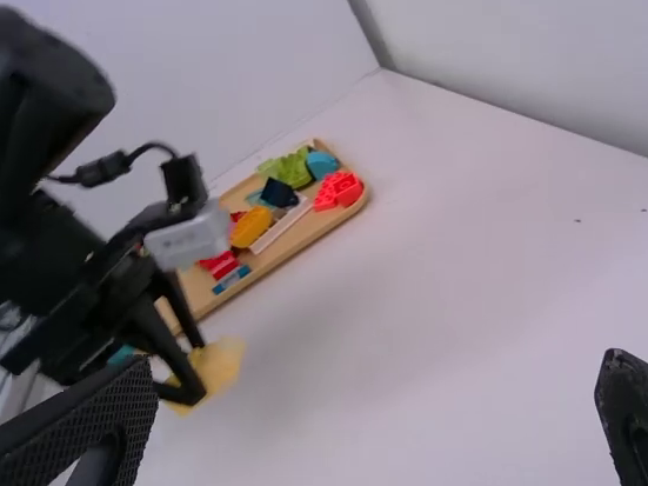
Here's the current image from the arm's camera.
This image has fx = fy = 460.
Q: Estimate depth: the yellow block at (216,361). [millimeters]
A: approximately 313 millimeters
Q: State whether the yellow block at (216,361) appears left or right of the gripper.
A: left
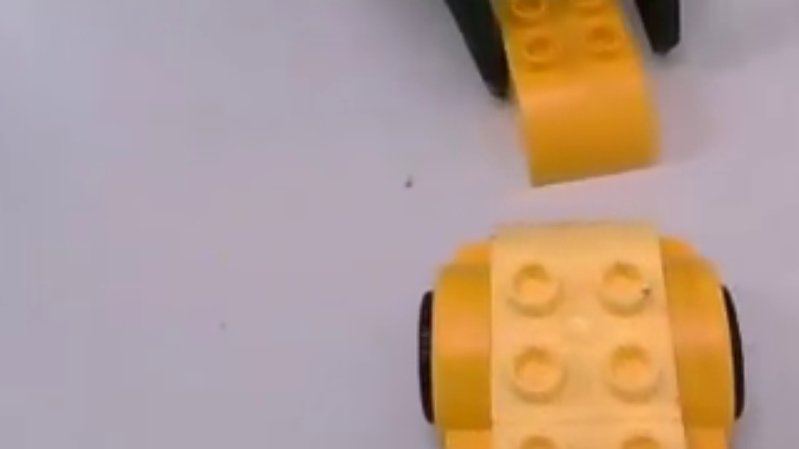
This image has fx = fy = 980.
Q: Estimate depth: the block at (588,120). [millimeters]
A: approximately 235 millimeters
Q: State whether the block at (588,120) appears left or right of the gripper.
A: right
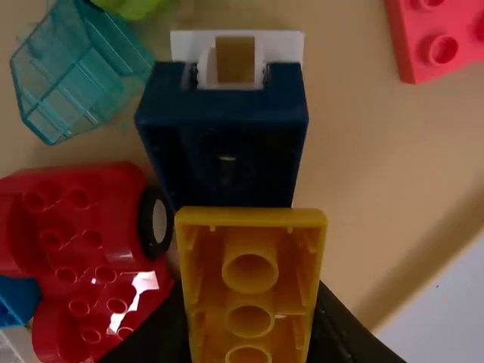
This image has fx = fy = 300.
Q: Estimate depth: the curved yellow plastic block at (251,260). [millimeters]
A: approximately 71 millimeters
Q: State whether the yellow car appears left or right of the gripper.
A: left
